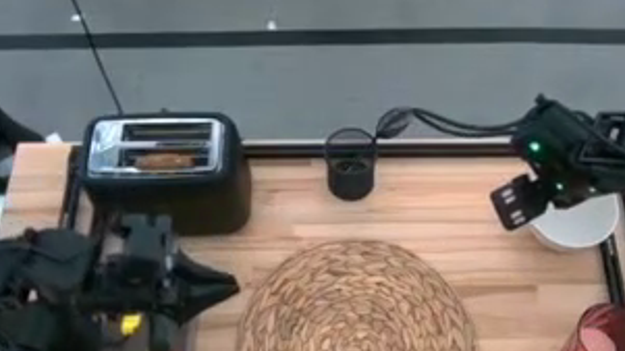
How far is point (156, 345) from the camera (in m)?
0.662
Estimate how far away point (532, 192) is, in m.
0.846
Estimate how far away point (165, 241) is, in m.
0.779
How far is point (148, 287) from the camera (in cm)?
69.8
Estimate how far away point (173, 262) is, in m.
0.747
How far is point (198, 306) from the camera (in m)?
0.742
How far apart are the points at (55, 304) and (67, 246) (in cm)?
9.3
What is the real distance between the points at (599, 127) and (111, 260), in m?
0.551
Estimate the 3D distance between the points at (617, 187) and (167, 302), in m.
0.510
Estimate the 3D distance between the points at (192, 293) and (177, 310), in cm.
2.4
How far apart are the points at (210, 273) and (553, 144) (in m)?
0.409
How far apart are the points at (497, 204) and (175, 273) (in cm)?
40.3
